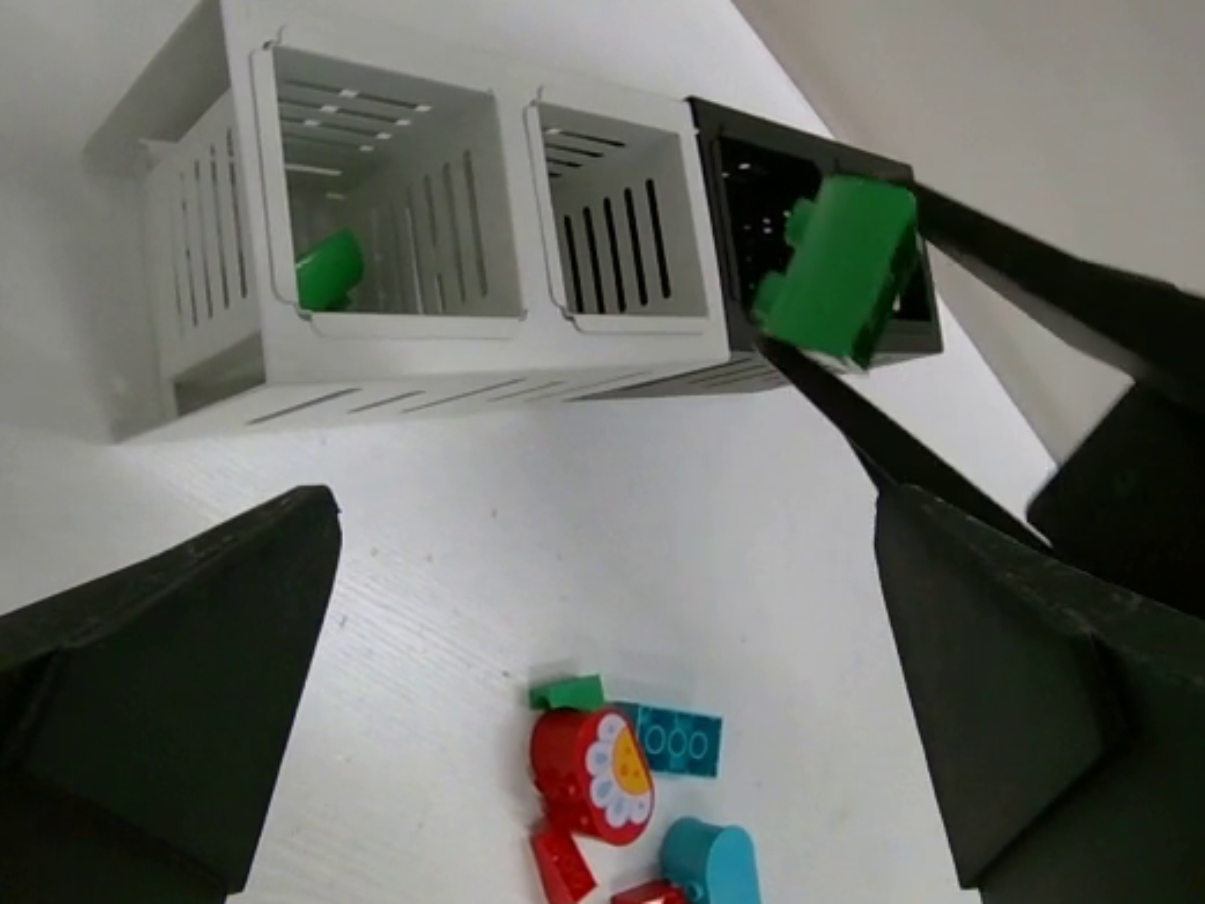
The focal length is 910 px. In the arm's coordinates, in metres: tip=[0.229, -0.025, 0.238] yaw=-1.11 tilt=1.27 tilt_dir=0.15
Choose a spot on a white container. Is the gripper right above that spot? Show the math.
White container: pixel (523, 202)
Going straight down, the gripper lands at: (144, 578)
Gap right in the image ≈ 0.061 m
Gap up in the image ≈ 0.116 m
Image right, in the arm's axes = (cos(yaw), sin(yaw)) = (cos(-1.11), sin(-1.11)) = (0.445, -0.896)
Image up, in the arm's axes = (-sin(yaw), cos(yaw)) = (0.896, 0.445)
Move = gap right * image right + gap up * image up = 0.061 * (0.445, -0.896) + 0.116 * (0.896, 0.445) = (0.131, -0.003) m
Target = tip + move = (0.229, -0.025) + (0.131, -0.003) = (0.360, -0.028) m
Length of the move = sqrt(0.131^2 + (-0.003)^2) = 0.131 m
Lined up (within 0.02 m)? 0.131 >= 0.02, so no
